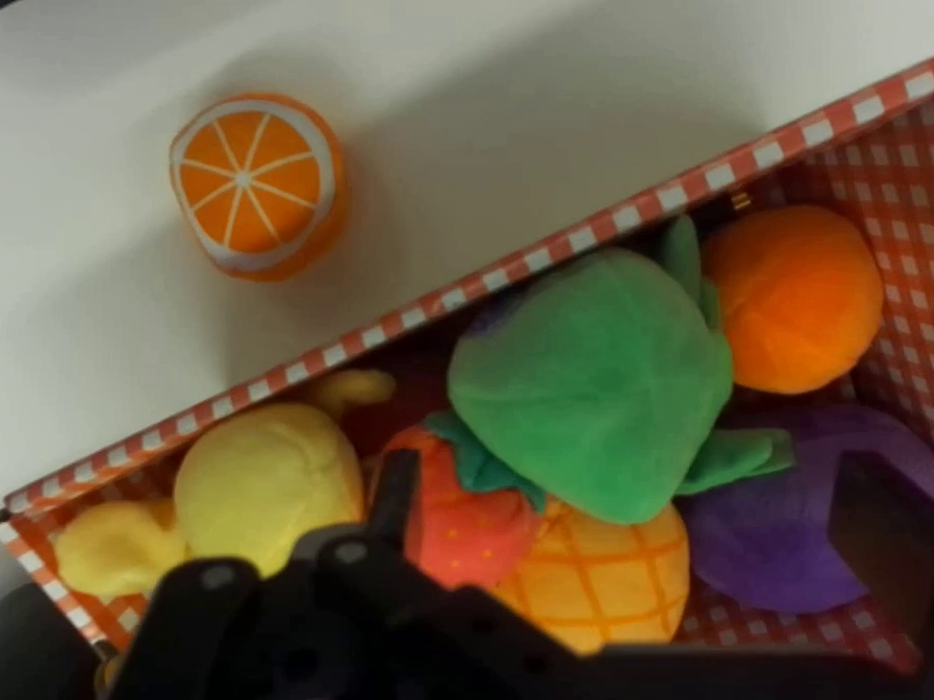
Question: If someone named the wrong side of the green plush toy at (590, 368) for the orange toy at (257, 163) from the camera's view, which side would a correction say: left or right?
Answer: left

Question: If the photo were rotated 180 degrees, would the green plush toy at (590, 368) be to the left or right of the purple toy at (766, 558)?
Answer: right

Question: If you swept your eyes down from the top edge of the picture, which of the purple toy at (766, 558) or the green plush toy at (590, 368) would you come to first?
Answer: the green plush toy

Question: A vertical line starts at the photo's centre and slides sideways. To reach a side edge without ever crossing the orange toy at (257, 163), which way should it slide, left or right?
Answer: right

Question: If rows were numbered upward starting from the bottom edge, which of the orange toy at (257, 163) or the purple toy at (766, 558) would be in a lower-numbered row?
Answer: the purple toy

